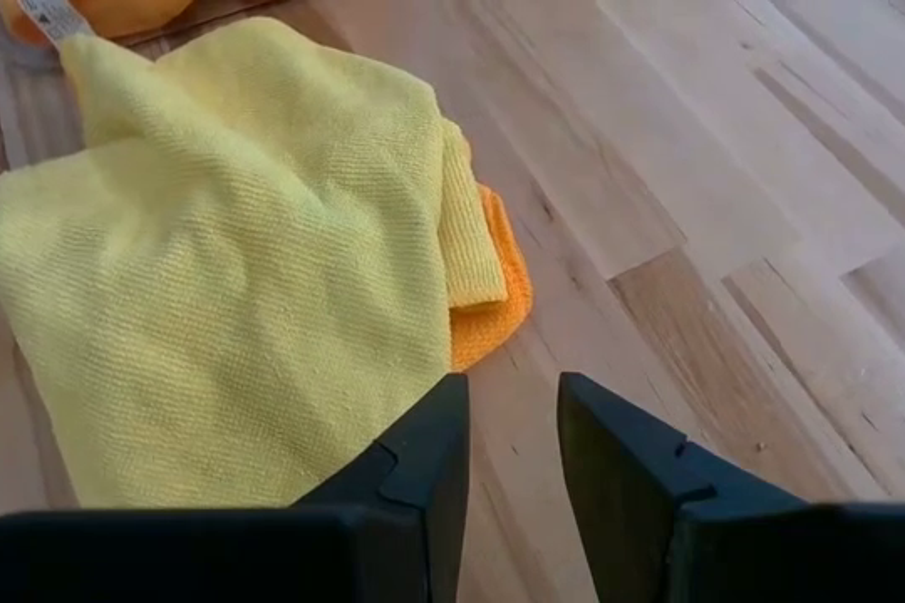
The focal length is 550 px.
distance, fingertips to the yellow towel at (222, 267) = 114 mm.
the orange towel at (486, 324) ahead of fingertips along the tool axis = 92 mm.
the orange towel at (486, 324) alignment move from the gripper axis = Left by 5 mm and down by 23 mm.
